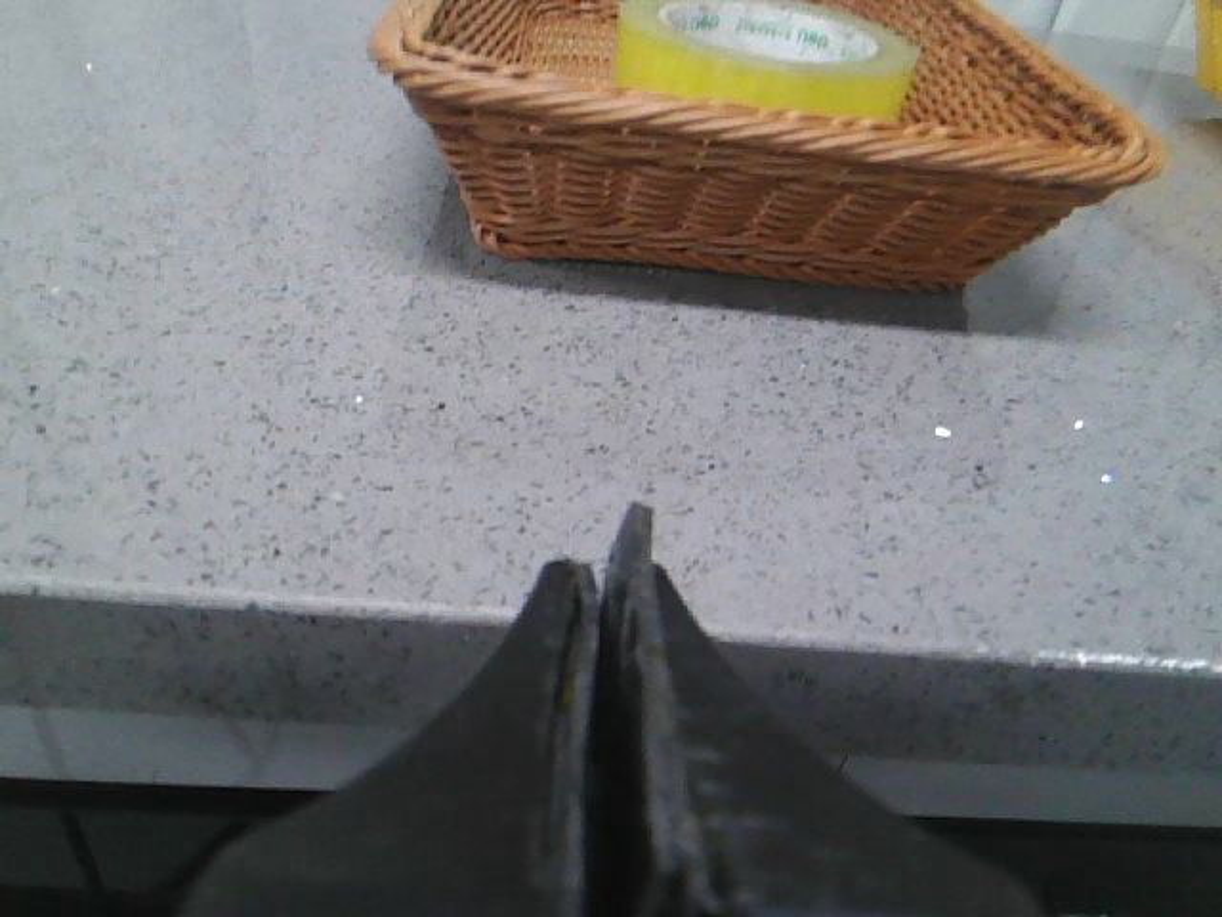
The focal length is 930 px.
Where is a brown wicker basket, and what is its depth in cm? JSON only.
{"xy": [575, 167], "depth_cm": 27.8}
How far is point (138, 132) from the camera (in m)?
0.363
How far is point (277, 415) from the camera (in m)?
0.234
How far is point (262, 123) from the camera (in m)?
0.387
